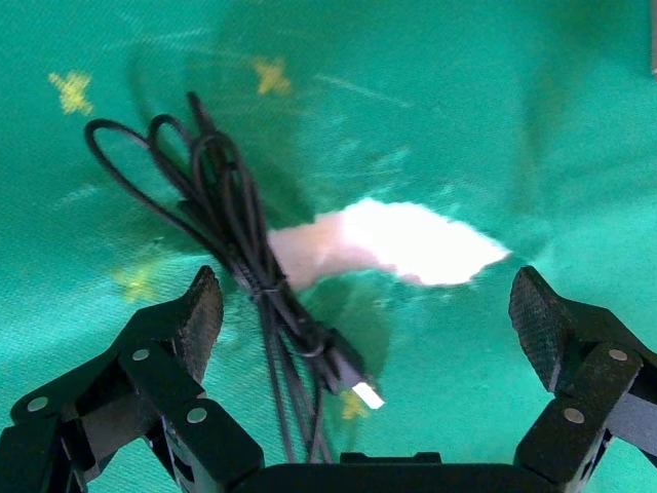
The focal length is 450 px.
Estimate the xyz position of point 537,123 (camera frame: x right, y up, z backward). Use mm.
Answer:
(84, 49, -178)

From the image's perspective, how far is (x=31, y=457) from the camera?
2.98 inches

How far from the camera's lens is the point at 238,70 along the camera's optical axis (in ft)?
0.522

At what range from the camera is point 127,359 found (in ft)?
0.322

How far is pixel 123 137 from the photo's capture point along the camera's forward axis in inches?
6.05

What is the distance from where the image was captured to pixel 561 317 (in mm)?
116

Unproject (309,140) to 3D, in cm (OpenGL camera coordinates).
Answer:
(-0.7, 3.9, -16.5)

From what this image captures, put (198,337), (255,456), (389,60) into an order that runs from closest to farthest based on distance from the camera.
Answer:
(255,456) < (198,337) < (389,60)

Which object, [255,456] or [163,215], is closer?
[255,456]

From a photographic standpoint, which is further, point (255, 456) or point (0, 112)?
point (0, 112)

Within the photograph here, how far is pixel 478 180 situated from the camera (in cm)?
17.4

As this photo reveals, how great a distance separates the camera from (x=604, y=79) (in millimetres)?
181

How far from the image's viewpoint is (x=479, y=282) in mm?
175

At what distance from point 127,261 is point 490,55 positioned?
155 millimetres

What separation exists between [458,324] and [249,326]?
0.264ft

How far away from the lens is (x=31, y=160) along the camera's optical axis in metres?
0.150

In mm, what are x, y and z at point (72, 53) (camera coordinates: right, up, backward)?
(-86, 64, -150)

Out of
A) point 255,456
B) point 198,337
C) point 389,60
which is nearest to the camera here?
point 255,456

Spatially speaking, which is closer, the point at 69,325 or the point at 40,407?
the point at 40,407

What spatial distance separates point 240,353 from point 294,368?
20mm

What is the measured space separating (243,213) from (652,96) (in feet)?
0.572

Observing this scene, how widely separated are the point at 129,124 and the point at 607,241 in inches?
7.51

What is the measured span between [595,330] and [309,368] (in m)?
0.092
